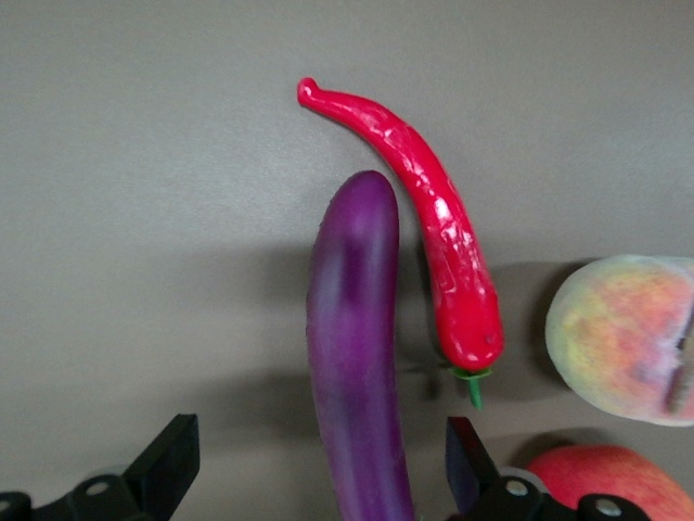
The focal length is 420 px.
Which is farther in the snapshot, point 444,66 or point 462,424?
point 444,66

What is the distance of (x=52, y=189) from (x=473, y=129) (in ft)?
0.684

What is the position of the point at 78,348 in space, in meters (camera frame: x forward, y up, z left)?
(0.210, -0.042, 0.137)

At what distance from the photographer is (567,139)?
21.4cm

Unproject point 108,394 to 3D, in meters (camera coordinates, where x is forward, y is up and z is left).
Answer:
(0.213, -0.066, 0.123)

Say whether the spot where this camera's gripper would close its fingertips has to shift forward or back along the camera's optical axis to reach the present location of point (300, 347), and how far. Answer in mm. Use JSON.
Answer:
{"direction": "forward", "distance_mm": 53}

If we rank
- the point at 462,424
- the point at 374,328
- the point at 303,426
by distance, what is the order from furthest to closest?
the point at 303,426, the point at 374,328, the point at 462,424

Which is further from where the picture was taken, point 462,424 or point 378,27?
point 378,27

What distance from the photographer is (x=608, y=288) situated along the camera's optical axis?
18.2cm

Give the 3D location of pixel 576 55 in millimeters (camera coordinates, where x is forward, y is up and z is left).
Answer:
(209, 105, -114)

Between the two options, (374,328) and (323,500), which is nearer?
(374,328)

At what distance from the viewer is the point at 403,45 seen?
204 mm

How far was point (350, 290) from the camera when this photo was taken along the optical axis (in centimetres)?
17.0

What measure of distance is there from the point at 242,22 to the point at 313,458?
0.223 m

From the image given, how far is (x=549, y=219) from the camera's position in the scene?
0.218m

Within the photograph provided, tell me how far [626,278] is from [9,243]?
28.7cm

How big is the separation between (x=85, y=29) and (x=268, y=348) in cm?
17.5

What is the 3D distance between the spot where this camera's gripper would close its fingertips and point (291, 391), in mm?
59

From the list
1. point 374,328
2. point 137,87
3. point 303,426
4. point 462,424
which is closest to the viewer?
point 462,424

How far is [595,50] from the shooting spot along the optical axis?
8.25 inches

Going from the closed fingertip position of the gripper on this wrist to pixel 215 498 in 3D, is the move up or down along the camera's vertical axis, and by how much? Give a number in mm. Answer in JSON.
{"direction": "down", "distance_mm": 62}

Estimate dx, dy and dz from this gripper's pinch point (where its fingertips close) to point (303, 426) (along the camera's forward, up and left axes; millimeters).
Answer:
(58, -23, 15)

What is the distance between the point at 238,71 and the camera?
0.659 feet

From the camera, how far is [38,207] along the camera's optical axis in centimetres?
20.1

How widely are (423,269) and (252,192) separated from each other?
3.74 inches

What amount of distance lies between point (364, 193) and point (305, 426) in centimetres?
12.7

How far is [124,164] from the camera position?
20.2 centimetres
